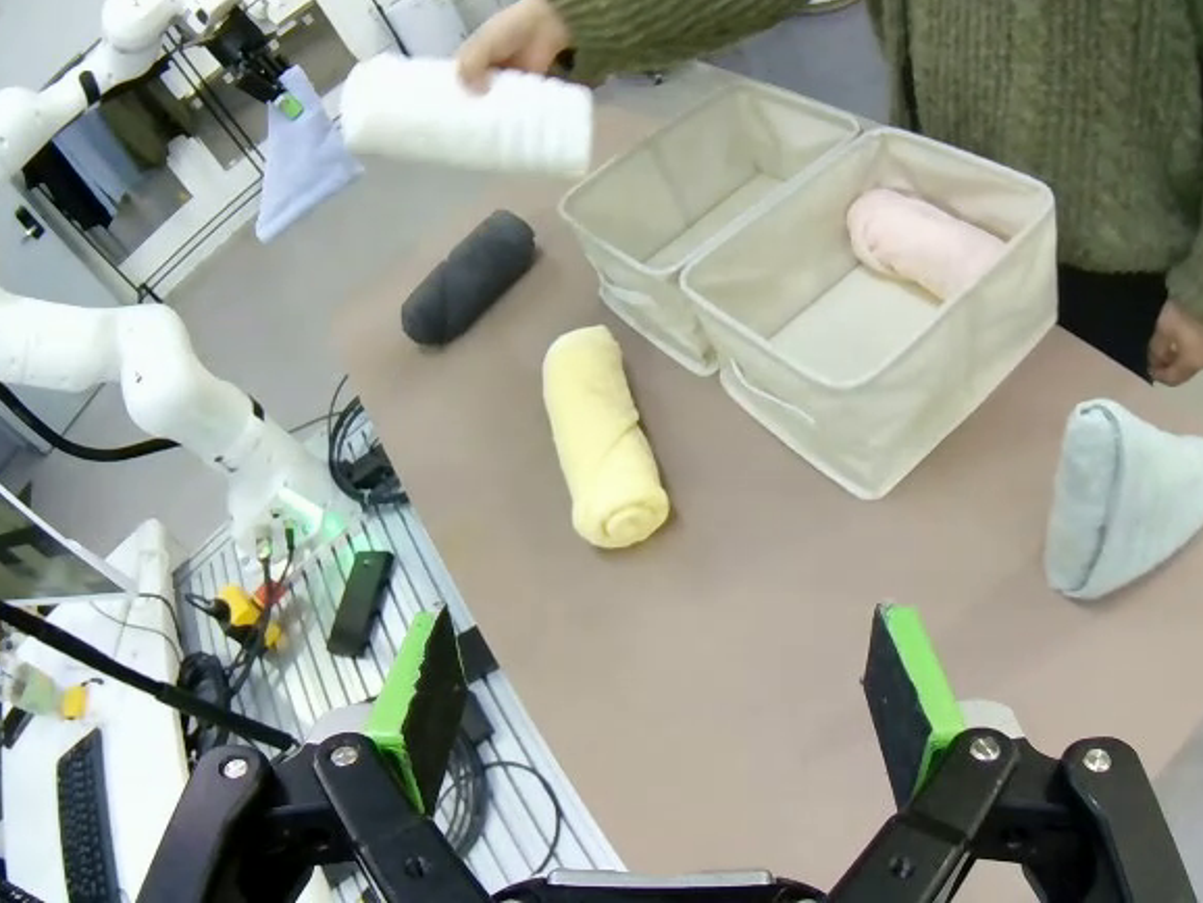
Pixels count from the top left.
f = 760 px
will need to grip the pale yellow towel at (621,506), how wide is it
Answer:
around 7.6 cm
